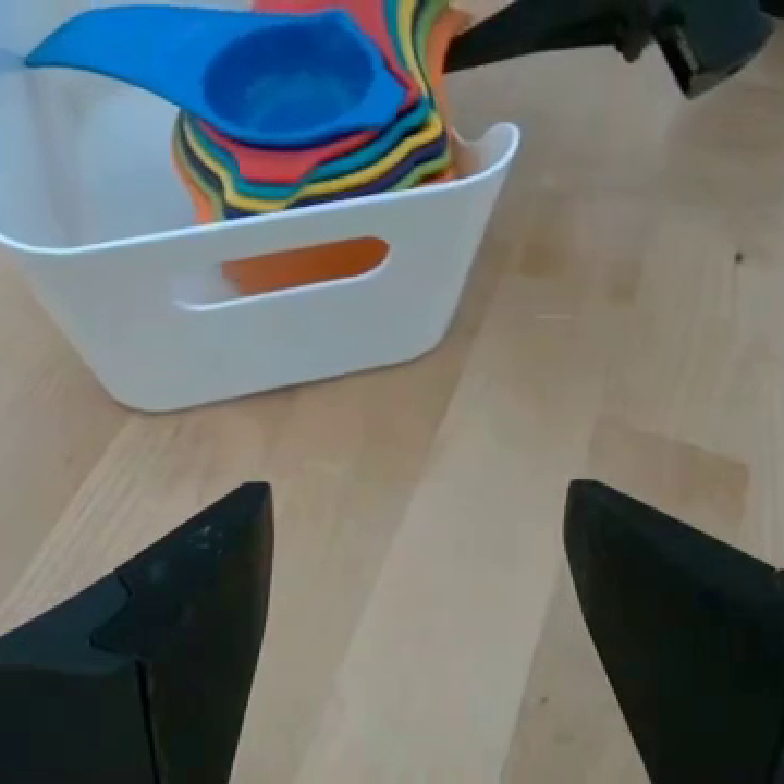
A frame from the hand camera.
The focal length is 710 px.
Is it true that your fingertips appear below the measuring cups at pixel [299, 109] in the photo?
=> yes
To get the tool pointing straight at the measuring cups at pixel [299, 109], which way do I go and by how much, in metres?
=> 0.025 to the left, 0.064 up
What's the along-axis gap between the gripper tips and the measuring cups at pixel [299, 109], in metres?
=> 0.126
